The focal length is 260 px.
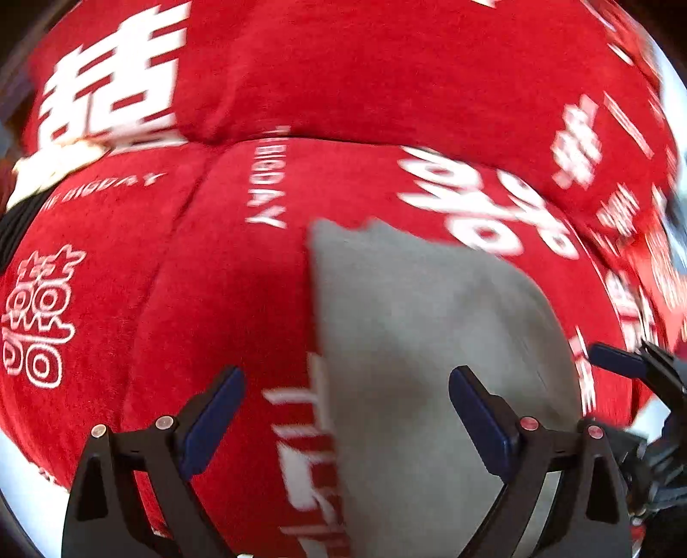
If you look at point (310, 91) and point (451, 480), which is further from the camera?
point (310, 91)

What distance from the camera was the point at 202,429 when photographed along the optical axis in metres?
0.07

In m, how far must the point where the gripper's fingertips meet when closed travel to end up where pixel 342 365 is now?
0.02

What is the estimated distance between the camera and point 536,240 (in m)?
0.32

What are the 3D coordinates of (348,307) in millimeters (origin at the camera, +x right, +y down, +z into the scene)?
(2, 10, 168)

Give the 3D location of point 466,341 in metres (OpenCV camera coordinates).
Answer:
(0.083, 0.034, 0.166)

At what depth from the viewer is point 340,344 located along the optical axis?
15.5cm

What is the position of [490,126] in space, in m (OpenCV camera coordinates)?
(0.229, -0.260, 0.312)

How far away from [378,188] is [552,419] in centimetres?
30.7

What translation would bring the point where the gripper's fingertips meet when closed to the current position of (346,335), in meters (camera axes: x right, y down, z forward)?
(0.001, -0.009, 0.027)

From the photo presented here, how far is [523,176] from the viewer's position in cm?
38.9

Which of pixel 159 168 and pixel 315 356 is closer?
pixel 315 356

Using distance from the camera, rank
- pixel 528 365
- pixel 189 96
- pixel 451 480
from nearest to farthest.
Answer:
pixel 451 480 → pixel 528 365 → pixel 189 96

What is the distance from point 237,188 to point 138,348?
0.21m

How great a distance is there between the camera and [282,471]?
5.85 inches

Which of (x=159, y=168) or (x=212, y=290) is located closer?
(x=212, y=290)

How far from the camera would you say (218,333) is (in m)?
0.19

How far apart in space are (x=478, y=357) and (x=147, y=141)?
1.839 ft

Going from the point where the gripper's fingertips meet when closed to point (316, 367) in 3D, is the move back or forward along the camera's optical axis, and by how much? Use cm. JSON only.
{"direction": "forward", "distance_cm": 5.2}

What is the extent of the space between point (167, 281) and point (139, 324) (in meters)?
0.05

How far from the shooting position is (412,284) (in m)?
0.19

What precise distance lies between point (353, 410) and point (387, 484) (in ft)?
0.17

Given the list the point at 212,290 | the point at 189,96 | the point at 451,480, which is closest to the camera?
the point at 451,480

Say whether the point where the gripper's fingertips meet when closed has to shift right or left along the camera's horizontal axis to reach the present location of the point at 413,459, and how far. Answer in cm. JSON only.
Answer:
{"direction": "right", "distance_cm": 3.9}

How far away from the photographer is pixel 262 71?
0.827 feet

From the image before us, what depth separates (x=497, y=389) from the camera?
0.15m

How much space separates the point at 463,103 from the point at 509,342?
33.9cm
